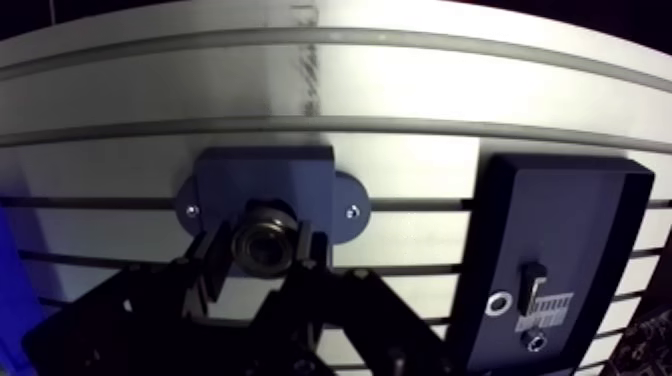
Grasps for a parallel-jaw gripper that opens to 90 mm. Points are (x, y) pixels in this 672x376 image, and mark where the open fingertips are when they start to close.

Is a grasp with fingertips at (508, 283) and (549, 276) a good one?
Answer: Yes

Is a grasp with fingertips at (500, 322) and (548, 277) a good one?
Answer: No

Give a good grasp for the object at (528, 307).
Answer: [[507, 291], [545, 286]]

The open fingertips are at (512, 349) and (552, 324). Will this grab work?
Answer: Yes

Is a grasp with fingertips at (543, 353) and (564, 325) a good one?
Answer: No

